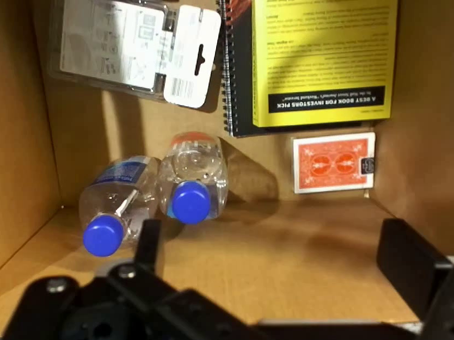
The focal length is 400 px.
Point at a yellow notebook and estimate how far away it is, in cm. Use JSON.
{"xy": [324, 39], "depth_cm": 40.1}
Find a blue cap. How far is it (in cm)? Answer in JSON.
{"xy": [103, 233], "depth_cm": 32.0}
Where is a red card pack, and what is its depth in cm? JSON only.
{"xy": [333, 158], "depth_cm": 46.2}
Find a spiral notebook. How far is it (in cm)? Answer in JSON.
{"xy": [239, 107], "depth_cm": 45.1}
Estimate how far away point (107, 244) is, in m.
0.322
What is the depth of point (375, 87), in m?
0.413
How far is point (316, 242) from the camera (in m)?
0.373
